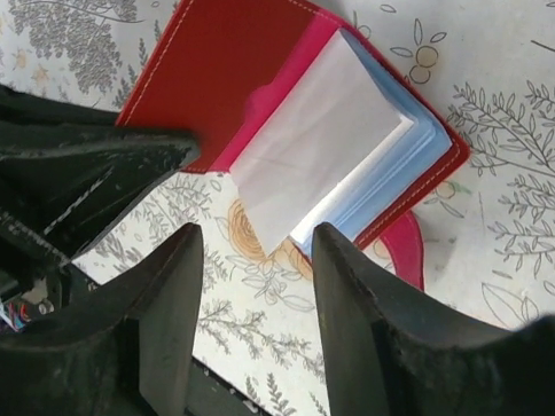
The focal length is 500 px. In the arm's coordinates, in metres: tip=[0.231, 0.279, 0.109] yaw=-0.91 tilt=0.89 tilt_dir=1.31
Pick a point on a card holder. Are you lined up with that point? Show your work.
Card holder: pixel (245, 36)
Spot straight below the gripper: (371, 184)
Offset right in the picture ≈ -0.049 m
Offset up in the picture ≈ 0.062 m
Picture right, in the arm's axes = (cos(yaw), sin(yaw)) = (cos(-0.91), sin(-0.91)) = (0.614, -0.790)
Picture up, in the arm's axes = (-sin(yaw), cos(yaw)) = (0.790, 0.614)
Move = offset right · picture right + offset up · picture up = -0.049 · (0.614, -0.790) + 0.062 · (0.790, 0.614) = (0.019, 0.077) m
Target = tip + move = (0.231, 0.279) + (0.019, 0.077) = (0.250, 0.356) m
Distance to move = √(0.019² + 0.077²) = 0.079 m
Lined up (within 0.02 m)? 0.079 ≥ 0.02, so no
